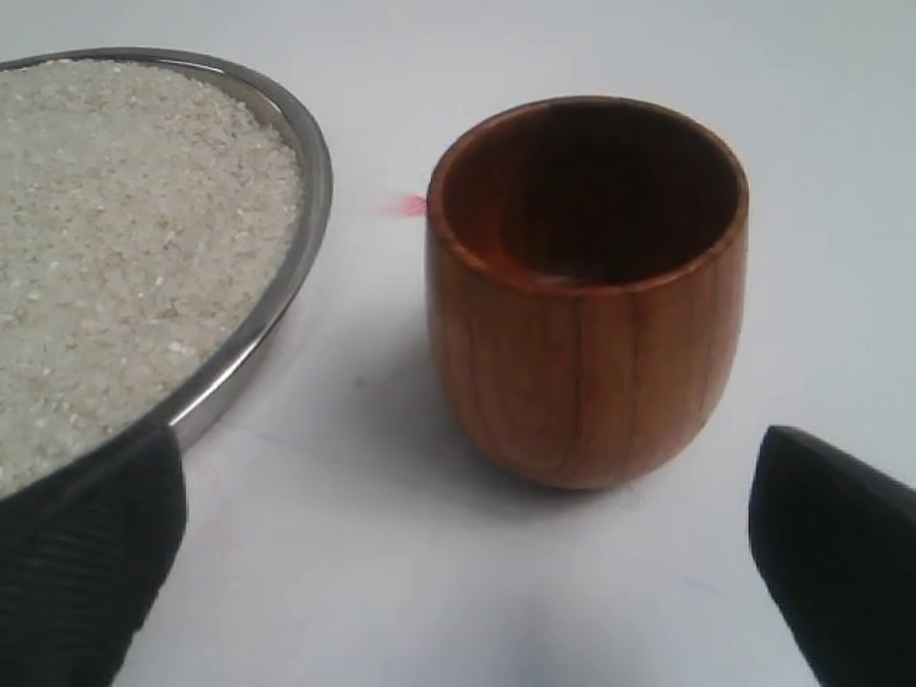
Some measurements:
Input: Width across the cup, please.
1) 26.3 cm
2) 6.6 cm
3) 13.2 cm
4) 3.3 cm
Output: 2
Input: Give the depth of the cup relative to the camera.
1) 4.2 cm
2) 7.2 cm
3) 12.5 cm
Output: 3
